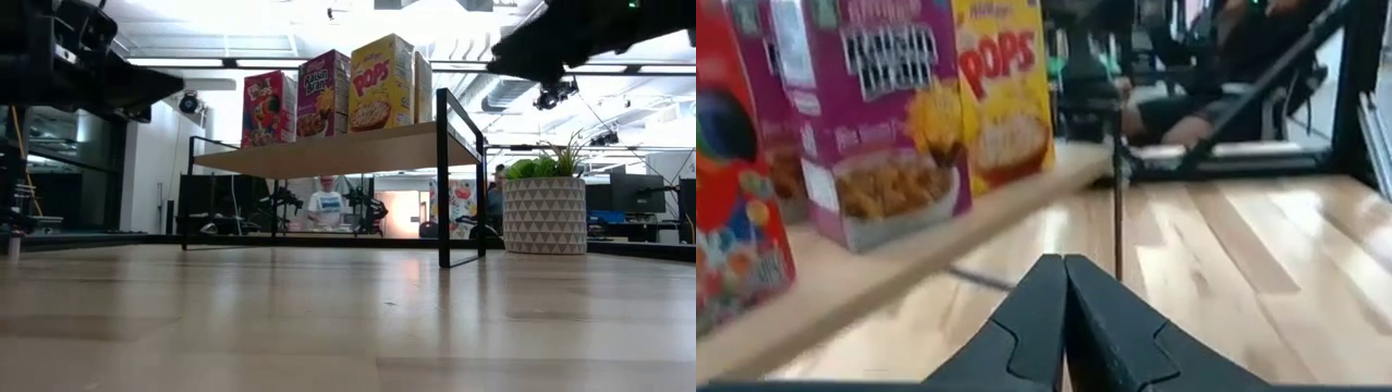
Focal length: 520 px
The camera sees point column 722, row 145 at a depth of 0.181 meters.
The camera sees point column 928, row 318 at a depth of 0.457 meters.
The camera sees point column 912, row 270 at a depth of 0.232 meters.
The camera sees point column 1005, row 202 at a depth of 0.297 meters.
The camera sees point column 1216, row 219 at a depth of 0.626 meters.
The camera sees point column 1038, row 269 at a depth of 0.097 meters.
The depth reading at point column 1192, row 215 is 0.641 meters.
